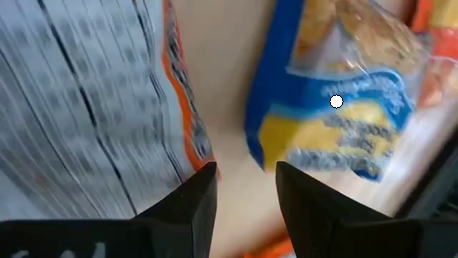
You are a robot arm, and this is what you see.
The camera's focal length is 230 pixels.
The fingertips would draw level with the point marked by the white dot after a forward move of 1.3 centimeters.
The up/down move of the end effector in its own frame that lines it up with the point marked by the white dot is 3.0 centimeters up.
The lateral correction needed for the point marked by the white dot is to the right.
